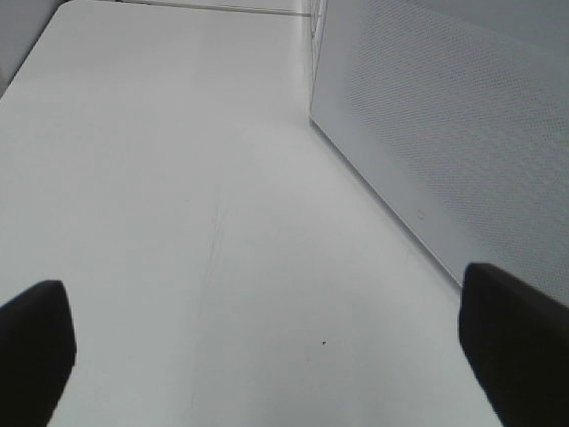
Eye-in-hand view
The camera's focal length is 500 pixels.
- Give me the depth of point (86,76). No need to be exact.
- 582 millimetres
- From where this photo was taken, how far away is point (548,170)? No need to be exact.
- 311 millimetres
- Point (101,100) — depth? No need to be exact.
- 555 millimetres
